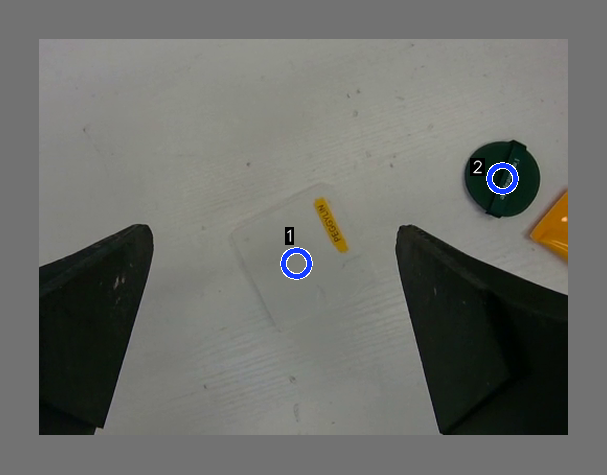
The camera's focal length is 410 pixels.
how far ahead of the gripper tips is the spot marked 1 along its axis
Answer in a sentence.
Along the tool axis, the spot marked 1 sits beyond the tool tip by 0.054 m.
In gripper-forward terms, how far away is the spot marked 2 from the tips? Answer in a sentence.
Ignoring sideways offset, the spot marked 2 is ahead of the fingertips along the gripper's axis by 0.099 m.
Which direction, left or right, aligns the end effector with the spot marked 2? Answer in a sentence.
To line up with the spot marked 2, the gripper must shift right.
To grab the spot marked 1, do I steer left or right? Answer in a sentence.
To center on the spot marked 1, the arm must translate right.
